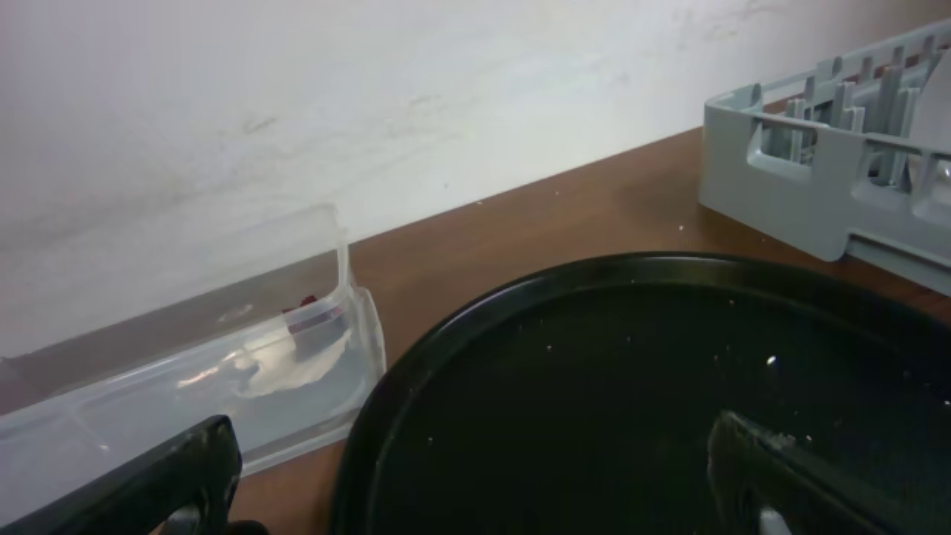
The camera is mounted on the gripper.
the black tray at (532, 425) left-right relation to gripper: Right.
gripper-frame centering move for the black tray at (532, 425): 36 mm to the right; 153 mm down.
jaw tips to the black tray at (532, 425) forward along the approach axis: 162 mm.
